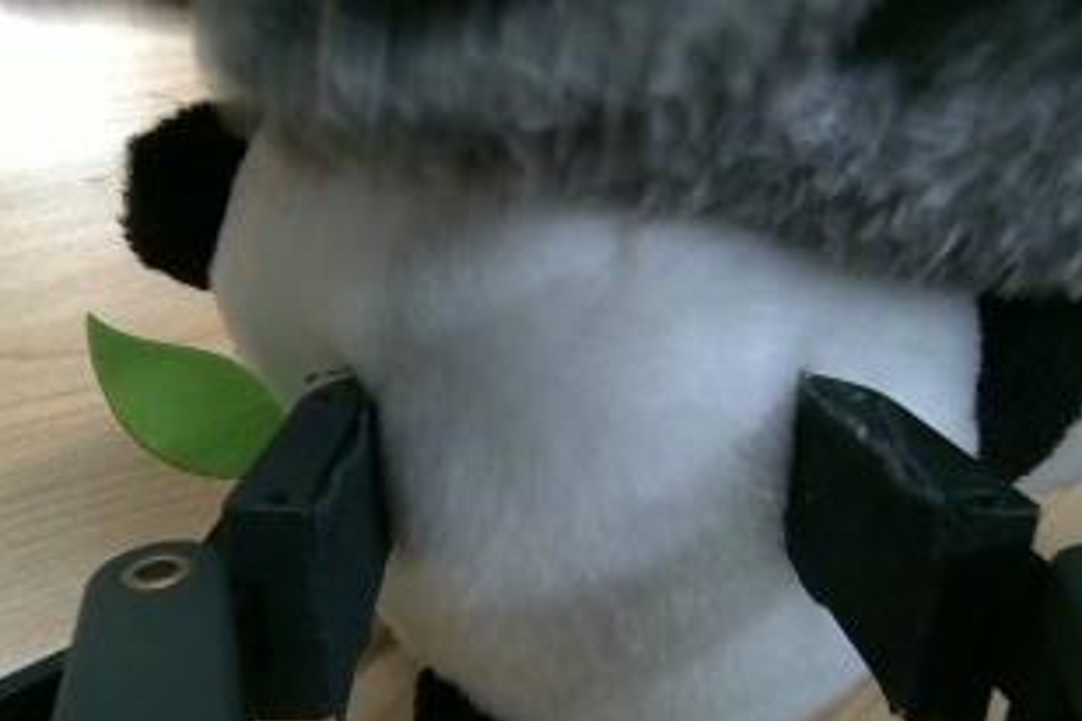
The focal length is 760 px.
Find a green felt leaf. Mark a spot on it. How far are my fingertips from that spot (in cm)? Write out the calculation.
Where the fingertips would meet: pixel (580, 463), depth ≈ 11.2 cm
Green felt leaf: pixel (180, 400), depth ≈ 15.5 cm
Ahead = object depth − fingertip depth = 15.5 − 11.2 = 4.3 cm
Right of the fingertips ≈ -7.8 cm
Down from the fingertips ≈ -1.0 cm
Total distance = √(ahead² + right² + down²) = √(4.3² + (-7.8)² + (-1.0)²) = 9.0 cm
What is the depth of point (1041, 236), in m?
0.084
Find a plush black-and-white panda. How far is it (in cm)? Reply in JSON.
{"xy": [593, 509], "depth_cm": 8.4}
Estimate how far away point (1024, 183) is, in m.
0.081
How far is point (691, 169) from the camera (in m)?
0.086
